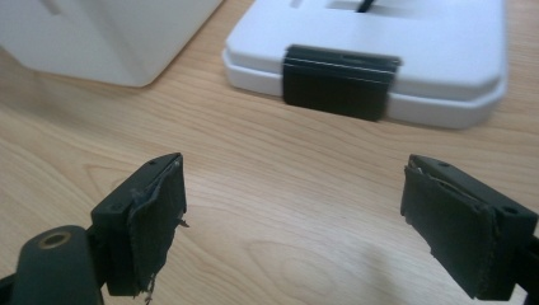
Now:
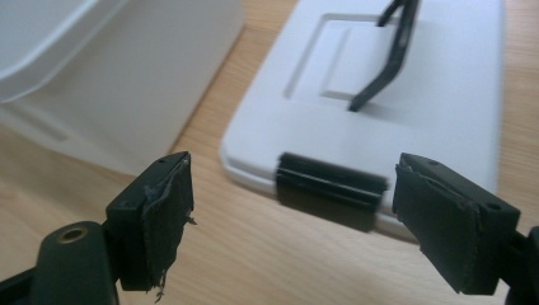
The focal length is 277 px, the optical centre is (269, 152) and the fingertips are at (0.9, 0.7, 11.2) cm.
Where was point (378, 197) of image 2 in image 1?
[391, 74]
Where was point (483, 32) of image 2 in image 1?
out of view
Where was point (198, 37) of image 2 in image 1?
out of view
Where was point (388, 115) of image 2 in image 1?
[395, 13]
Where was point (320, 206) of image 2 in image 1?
[330, 95]
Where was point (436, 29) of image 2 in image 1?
out of view
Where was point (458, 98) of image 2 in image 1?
out of view
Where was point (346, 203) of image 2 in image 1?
[358, 85]
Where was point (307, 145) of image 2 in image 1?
[315, 38]
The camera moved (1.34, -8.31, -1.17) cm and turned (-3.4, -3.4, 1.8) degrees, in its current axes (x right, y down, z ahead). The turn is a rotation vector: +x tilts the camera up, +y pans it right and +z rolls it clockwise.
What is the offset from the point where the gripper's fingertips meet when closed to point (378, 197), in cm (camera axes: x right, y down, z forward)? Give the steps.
In image 1: (391, 74)
Lens distortion: small
Corrected for the turn = (391, 74) rotated by (3.4, 3.4, -1.8) degrees = (411, 49)
Shift in y = 49 − 197 = -148 px
Pixels from centre = 49 − 152 = -103 px
Depth = (focal length × move down − pixels from centre × move ahead) ÷ shift = (277 × (-8.31) − (-103) × (-1.17)) ÷ (-148) = (-2301.87 − 120.51) ÷ (-148) = -2422.38 ÷ (-148) = 16.4 cm
Right of the camera = (x − centre x) × depth ÷ focal length = (378 − 269) × 16.4 ÷ 277 = 6.5 cm
Down from the camera = (y − centre y) × depth ÷ focal length = (197 − 152) × 16.4 ÷ 277 = 2.7 cm
From the fingertips = (right, down, depth) − fingertips = (6.5, 2.7, 16.4) − (0.9, 0.7, 11.2) = (5.6, 2.0, 5.2) cm
Between the fingers? no
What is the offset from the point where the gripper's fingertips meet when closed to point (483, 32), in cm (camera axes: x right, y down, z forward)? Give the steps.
In image 1: out of view, so can't triangulate
Estimated depth ≈ 20.6 cm
Right of the camera ≈ 16.1 cm
Down from the camera ≈ -9.0 cm
From the fingertips = (right, down, depth) − fingertips = (16.1, -9.0, 20.6) − (0.9, 0.7, 11.2) = (15.2, -9.7, 9.4) cm
Between the fingers? no
